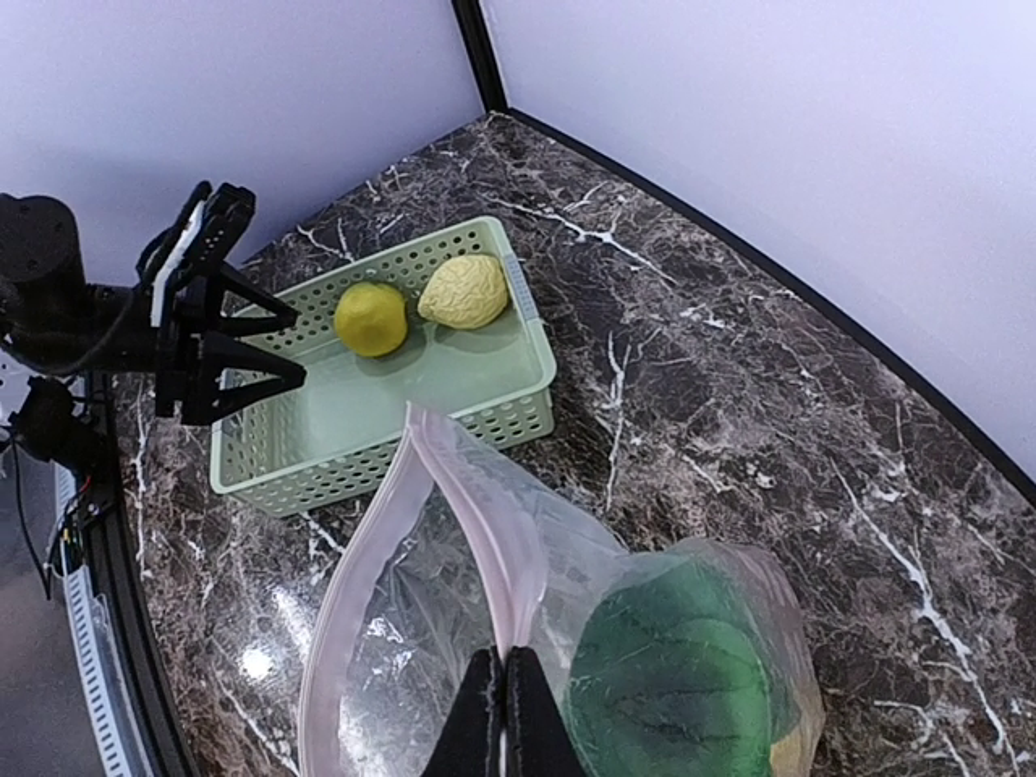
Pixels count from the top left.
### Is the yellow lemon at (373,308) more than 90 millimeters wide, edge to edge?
No

